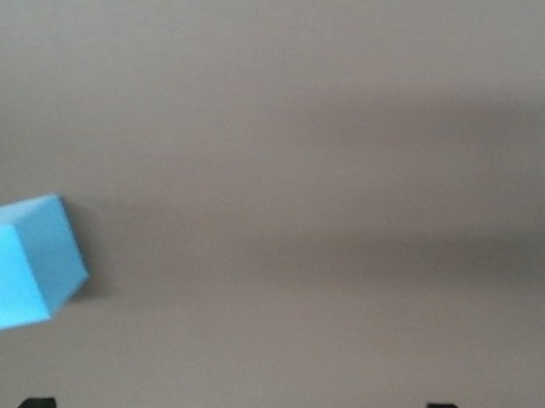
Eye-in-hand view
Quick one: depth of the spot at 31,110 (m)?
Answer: 0.391 metres or so.
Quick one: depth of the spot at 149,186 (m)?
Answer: 0.401 metres.
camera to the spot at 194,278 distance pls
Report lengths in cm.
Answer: I'd estimate 41.8 centimetres.
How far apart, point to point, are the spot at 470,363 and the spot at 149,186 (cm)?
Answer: My estimate is 24.5 centimetres.
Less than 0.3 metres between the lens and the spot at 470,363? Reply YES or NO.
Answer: NO
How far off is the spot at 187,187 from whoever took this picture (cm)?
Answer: It's 39.9 centimetres away.
